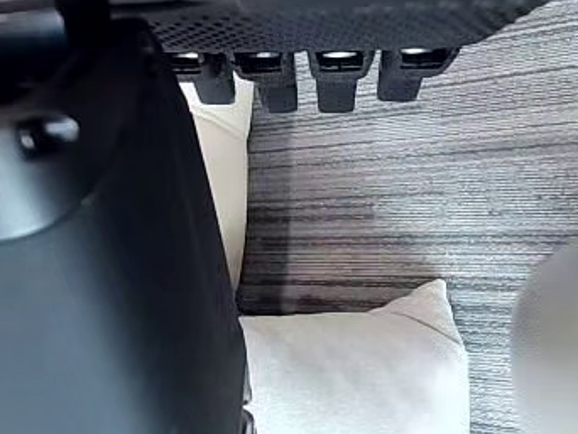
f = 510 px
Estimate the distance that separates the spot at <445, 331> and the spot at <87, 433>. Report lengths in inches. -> ~21.5 inches
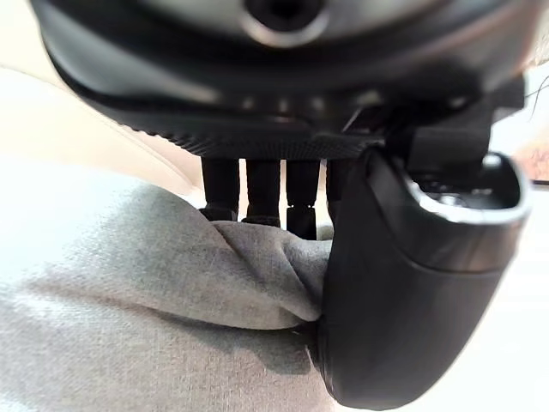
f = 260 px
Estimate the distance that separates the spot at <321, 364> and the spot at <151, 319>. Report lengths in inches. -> ~2.0 inches
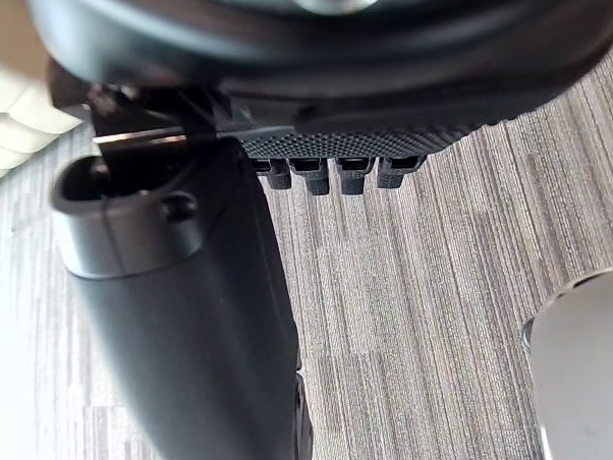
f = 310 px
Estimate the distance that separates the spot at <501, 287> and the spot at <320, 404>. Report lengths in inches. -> ~17.1 inches
